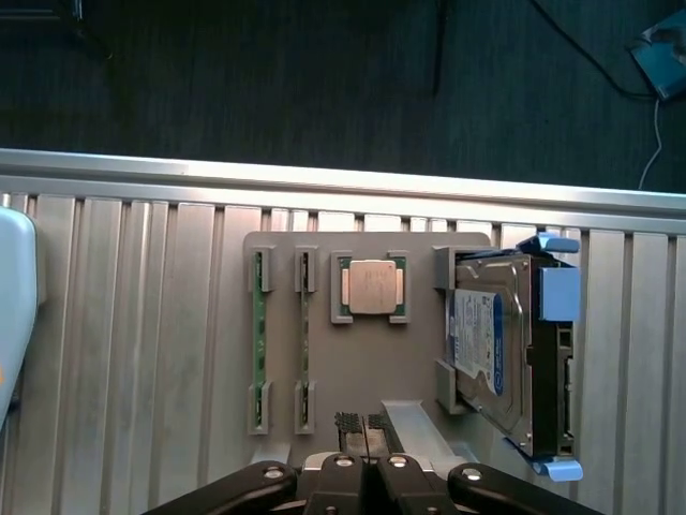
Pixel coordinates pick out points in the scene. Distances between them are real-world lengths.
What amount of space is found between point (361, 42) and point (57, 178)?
109.4 cm

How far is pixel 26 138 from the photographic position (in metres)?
1.17

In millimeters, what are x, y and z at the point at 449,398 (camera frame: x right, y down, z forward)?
(81, 103, 318)

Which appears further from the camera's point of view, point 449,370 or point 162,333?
point 162,333

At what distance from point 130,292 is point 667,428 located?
1.578 ft

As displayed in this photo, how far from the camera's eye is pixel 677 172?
126.7 cm

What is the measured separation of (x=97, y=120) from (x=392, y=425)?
1257 millimetres

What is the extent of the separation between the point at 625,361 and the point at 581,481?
112 mm

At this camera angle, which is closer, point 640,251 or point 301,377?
point 301,377

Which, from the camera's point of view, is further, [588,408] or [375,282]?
[588,408]

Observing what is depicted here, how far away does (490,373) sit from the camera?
255 millimetres

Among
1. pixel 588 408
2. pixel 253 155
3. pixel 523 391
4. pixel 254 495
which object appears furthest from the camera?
pixel 253 155

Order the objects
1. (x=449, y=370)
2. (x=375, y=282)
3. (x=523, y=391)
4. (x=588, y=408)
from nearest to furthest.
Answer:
(x=523, y=391), (x=449, y=370), (x=375, y=282), (x=588, y=408)

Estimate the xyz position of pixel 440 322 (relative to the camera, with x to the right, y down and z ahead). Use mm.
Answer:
(82, 50, 356)

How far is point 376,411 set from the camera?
35.1cm

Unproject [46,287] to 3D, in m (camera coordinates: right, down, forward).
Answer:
(-0.248, 0.021, 0.351)

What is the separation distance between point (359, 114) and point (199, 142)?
46.4cm

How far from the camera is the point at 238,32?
4.003 feet

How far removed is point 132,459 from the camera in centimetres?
34.8

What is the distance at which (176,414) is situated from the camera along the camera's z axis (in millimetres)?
351

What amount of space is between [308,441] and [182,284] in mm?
167

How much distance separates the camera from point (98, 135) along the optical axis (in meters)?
1.18

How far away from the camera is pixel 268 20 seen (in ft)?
4.03
